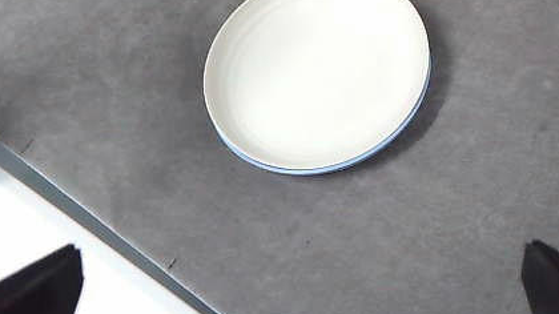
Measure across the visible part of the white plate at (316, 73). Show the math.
Physical span ≈ 19.9 cm
Edges: (213, 123), (419, 20)
Span in pixels = √((419 − 213)² + (123 − 20)²) = 230 px
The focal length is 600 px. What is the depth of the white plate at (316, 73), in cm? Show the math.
Depth = focal length × physical span ÷ span in pixels = 600 × 19.9 ÷ 230 = 51.9 cm
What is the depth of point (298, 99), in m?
0.534
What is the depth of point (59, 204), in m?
0.560
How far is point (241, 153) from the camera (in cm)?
50.5
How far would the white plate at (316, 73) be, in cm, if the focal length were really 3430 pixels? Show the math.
Depth = focal length × physical span ÷ span in pixels = 3430 × 19.9 ÷ 230 = 296.8 cm
